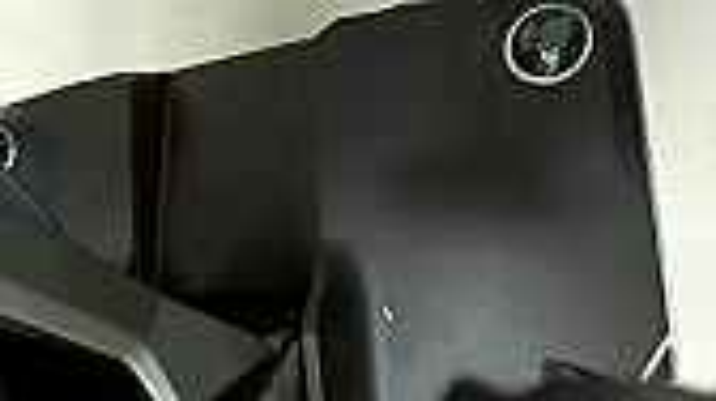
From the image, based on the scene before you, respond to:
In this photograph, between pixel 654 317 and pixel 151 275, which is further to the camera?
pixel 151 275

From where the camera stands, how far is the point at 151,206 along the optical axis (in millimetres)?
380

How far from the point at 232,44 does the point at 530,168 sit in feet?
1.79

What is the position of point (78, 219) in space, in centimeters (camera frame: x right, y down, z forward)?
(-27.7, 2.0, 38.3)

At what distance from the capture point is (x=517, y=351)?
0.27 meters

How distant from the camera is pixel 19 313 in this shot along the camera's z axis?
0.16 m

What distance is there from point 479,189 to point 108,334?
235 millimetres

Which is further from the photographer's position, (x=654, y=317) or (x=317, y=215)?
(x=317, y=215)

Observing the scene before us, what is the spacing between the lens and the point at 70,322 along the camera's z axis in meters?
0.17

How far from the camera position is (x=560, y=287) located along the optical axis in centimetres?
26.4

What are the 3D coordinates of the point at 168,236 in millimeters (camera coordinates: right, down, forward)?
(-189, 37, 386)

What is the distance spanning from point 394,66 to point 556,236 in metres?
0.17

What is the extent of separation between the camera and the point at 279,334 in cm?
25.7

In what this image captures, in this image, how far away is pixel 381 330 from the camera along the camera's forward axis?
0.29m

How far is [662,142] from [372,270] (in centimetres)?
43.3

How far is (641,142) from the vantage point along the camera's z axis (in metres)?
0.25

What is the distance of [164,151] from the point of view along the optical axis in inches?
15.61

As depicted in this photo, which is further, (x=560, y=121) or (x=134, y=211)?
(x=134, y=211)

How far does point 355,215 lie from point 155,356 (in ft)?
0.52

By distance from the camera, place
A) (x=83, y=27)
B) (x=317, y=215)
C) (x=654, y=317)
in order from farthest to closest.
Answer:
(x=83, y=27), (x=317, y=215), (x=654, y=317)

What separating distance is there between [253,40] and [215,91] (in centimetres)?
27.6

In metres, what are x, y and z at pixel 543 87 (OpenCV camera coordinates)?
(0.128, -0.077, 0.265)

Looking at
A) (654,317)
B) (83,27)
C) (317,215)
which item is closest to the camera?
(654,317)
